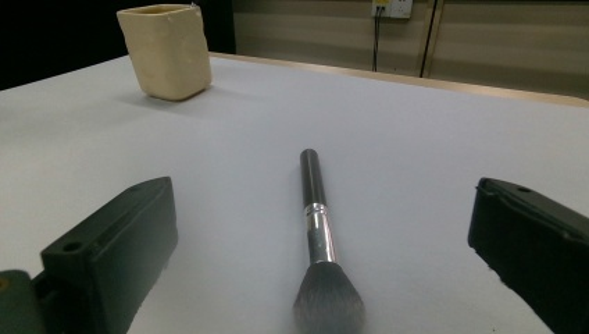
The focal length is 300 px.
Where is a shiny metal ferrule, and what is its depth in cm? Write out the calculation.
Location: (321, 252)
Edge pixels: (307, 235), (329, 232)
Apparent size = √((329 − 307)² + (235 − 232)²) = 22 px
Actual size ≈ 1.4 cm
Depth = focal length × actual size ÷ apparent size = 300 × 1.4 ÷ 22 = 19.1 cm
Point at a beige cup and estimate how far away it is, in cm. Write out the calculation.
Location: (160, 27)
Edge pixels: (131, 58), (206, 44)
Apparent size = √((206 − 131)² + (58 − 44)²) = 76 px
Actual size ≈ 9.7 cm
Depth = focal length × actual size ÷ apparent size = 300 × 9.7 ÷ 76 = 38.3 cm
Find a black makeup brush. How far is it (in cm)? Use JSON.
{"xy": [328, 306], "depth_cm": 14.2}
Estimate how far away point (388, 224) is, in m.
0.210
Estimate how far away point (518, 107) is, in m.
0.352
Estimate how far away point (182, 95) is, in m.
0.402
